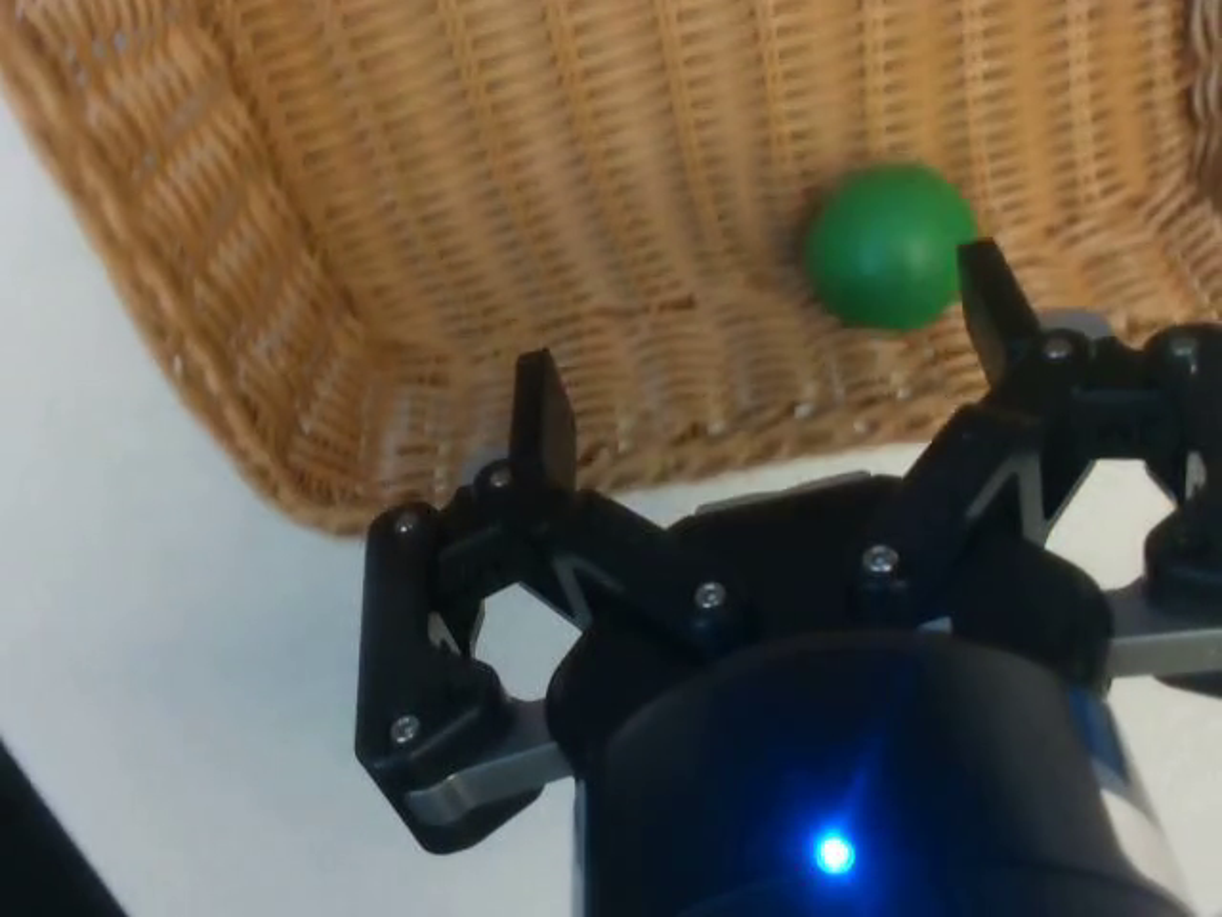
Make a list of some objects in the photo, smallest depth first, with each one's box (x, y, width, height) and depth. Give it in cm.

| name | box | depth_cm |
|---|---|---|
| green ball | [804, 164, 174, 167] | 29.5 |
| brown wicker basket | [0, 0, 1222, 531] | 32.6 |

